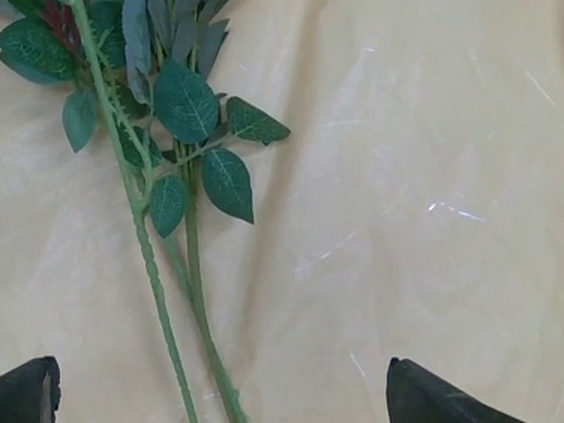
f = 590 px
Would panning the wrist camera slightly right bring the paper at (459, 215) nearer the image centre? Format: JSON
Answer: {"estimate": "yes"}
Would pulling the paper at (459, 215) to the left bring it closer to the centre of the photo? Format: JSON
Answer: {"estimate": "yes"}
